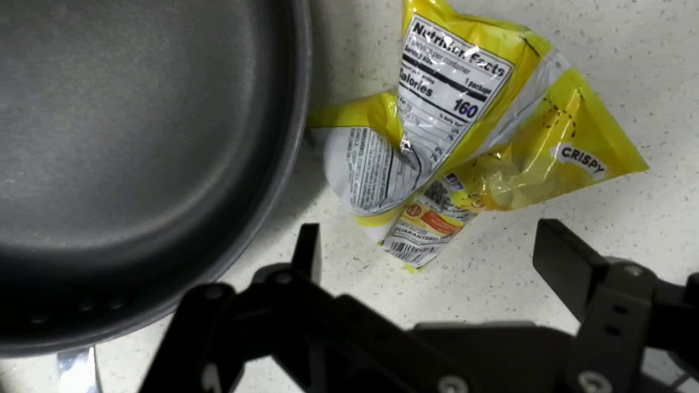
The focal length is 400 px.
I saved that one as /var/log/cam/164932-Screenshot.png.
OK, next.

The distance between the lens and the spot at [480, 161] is 18.1 centimetres.
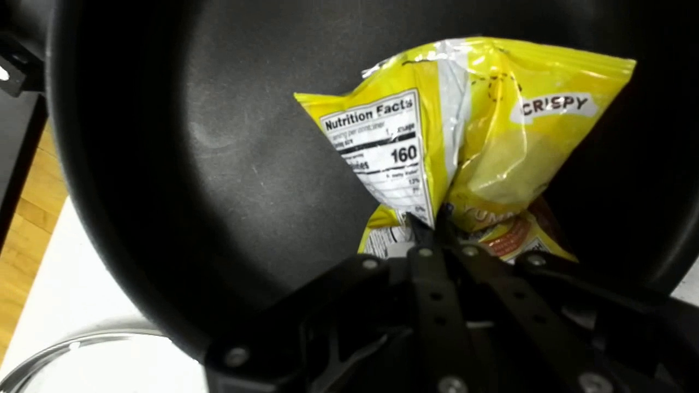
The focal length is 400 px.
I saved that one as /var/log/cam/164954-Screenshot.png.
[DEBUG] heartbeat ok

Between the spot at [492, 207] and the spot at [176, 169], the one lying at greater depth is the spot at [176, 169].
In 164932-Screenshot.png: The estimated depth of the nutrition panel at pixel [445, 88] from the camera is 17.1 centimetres.
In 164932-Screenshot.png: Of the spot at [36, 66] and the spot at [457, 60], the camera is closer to the spot at [457, 60].
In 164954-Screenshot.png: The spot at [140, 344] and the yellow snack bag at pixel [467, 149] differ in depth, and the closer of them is the yellow snack bag at pixel [467, 149].
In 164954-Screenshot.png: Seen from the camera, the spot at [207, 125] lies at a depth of 22.6 centimetres.
